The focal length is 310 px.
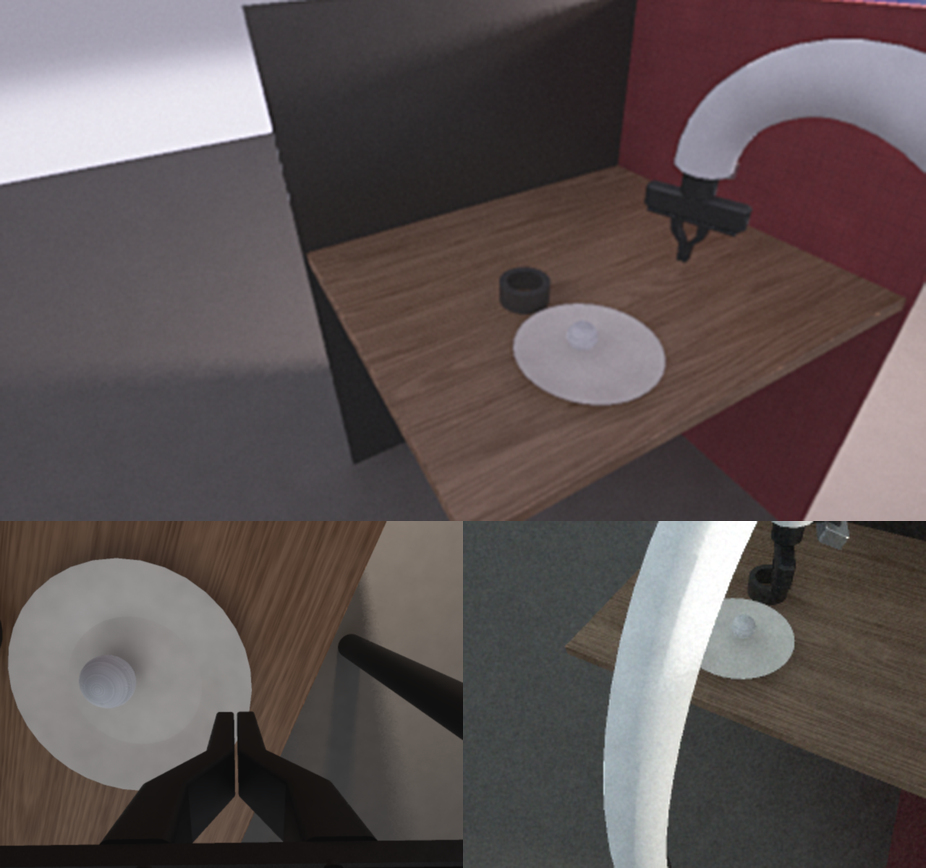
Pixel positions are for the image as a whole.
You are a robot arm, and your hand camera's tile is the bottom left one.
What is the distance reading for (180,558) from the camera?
324mm

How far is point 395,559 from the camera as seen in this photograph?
42.68 inches

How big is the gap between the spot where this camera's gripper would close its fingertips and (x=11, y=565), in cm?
34.0

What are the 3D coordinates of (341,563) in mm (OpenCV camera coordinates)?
(113, -134, 323)

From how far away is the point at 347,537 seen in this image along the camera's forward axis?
31.5cm

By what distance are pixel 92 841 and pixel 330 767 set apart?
111.3 cm

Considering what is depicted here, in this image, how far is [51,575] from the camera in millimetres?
331

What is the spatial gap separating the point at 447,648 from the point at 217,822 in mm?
1172

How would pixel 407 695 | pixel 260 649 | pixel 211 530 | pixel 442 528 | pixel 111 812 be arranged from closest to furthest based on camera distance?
pixel 211 530, pixel 260 649, pixel 111 812, pixel 407 695, pixel 442 528

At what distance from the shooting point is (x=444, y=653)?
1192mm

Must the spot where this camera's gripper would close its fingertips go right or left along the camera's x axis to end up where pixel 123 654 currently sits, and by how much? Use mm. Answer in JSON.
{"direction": "left", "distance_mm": 124}

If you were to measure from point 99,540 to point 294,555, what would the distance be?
0.199 metres

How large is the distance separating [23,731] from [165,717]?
182mm

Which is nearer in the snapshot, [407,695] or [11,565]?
[11,565]

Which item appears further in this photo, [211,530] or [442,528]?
[442,528]

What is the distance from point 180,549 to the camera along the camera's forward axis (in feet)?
1.054

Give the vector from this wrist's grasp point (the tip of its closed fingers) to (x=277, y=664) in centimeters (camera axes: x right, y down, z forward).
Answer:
(5.1, -5.0, 23.0)

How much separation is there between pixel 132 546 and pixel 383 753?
1327mm

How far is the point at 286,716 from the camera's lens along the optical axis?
382 millimetres

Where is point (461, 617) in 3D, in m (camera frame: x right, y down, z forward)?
(0.839, -0.280, 1.146)

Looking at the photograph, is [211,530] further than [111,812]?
No

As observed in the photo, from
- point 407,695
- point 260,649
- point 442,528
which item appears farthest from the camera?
point 442,528

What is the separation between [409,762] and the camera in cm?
135.3

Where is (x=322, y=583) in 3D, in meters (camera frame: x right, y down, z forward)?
(0.096, -0.117, 0.330)

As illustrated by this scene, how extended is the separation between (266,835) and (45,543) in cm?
148.3

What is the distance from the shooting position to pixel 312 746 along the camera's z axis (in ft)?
4.379

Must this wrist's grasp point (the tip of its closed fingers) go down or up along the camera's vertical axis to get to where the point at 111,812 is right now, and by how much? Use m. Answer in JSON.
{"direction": "down", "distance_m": 0.147}
